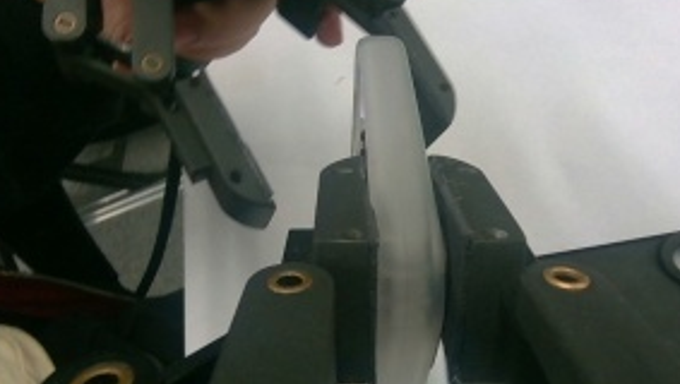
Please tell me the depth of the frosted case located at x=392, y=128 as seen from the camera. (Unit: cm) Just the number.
11.0
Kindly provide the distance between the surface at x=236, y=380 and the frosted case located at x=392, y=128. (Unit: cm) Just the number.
6.7
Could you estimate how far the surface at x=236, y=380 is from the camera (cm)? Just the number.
5.6
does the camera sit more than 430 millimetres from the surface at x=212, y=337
No
